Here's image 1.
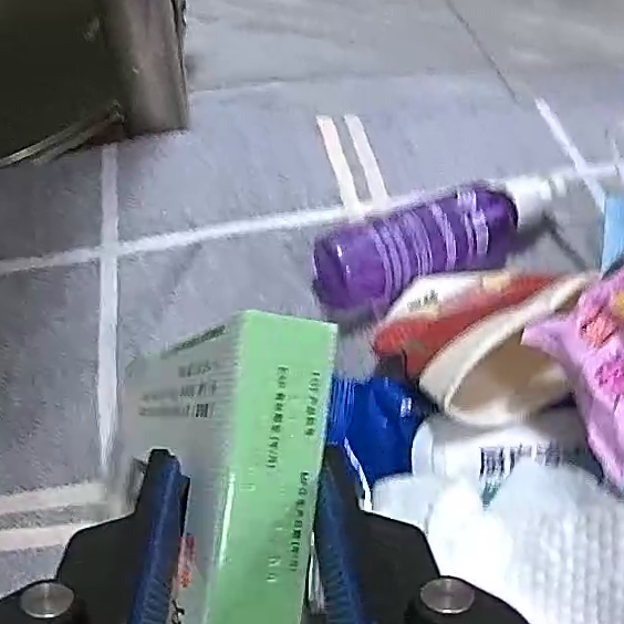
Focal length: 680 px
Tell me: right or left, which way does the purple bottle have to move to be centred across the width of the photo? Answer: left
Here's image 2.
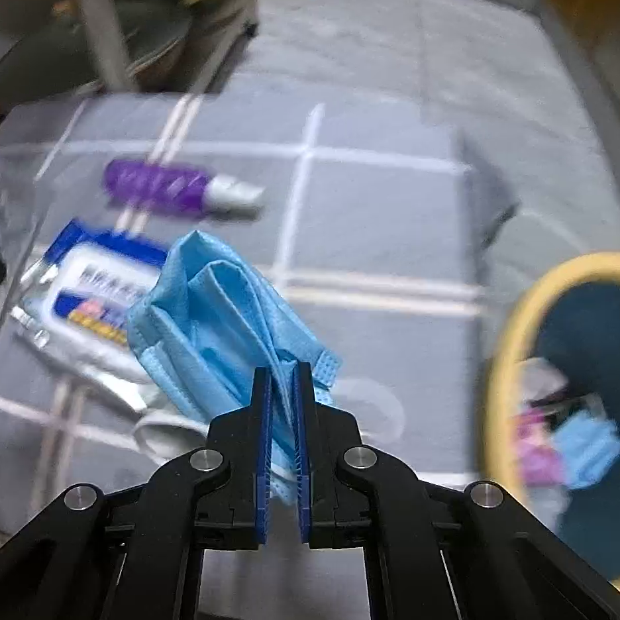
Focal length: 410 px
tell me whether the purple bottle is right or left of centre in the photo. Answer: left
